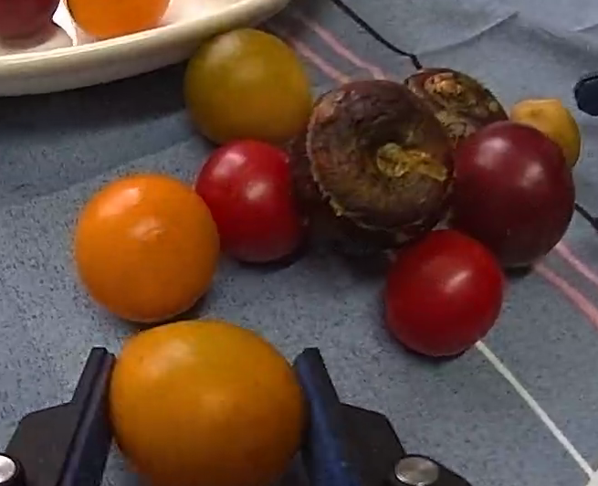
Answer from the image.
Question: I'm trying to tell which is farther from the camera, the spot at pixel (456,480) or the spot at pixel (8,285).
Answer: spot at pixel (8,285)

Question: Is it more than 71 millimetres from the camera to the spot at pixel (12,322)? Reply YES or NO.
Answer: YES.

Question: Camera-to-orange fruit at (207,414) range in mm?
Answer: 93

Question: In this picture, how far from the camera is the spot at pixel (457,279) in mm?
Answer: 126

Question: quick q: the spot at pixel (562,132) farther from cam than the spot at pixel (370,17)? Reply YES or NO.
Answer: NO.

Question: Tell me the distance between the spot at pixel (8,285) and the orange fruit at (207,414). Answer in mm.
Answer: 76

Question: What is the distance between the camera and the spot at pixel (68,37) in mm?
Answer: 192

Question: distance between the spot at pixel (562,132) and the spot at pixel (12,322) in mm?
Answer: 178

